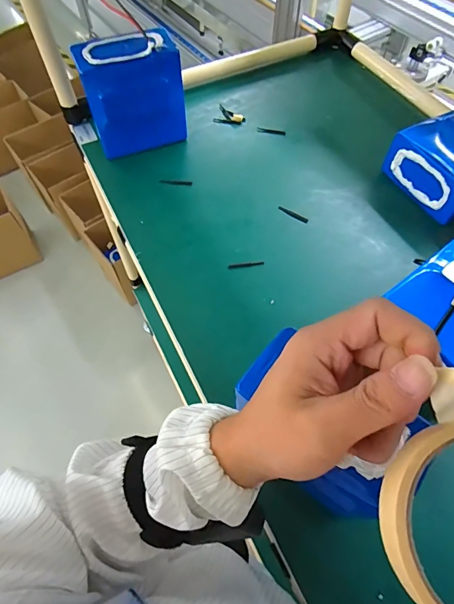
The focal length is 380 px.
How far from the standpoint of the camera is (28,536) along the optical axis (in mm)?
239

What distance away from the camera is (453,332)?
0.42 metres

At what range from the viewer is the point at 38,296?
170.6 centimetres

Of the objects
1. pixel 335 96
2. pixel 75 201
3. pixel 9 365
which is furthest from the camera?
pixel 9 365

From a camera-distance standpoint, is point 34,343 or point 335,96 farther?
point 34,343

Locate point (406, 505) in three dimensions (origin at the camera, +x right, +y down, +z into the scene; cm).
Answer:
(7.7, 8.8, 16.4)

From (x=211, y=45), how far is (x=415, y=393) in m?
2.74

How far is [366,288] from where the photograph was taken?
51.9 centimetres

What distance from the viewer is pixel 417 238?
54.4cm

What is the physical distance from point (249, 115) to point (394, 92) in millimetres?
260

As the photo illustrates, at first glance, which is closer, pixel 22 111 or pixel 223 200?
pixel 223 200

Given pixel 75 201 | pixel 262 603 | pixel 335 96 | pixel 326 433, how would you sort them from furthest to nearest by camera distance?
pixel 75 201
pixel 335 96
pixel 262 603
pixel 326 433

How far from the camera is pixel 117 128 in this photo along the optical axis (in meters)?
0.58

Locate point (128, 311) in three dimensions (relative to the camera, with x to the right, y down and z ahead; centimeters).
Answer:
(-47.6, 4.6, 182.7)

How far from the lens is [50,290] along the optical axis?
1709 millimetres

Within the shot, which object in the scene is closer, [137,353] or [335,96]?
[335,96]

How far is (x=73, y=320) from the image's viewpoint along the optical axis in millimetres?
1777

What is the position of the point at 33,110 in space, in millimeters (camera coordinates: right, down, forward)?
(-910, -904, 1787)

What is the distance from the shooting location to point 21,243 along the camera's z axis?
1564 mm

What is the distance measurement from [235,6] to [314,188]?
6.774 ft

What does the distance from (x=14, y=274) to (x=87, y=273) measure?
0.30m

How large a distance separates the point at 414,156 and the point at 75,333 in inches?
64.59

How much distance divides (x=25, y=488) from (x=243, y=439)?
168 mm
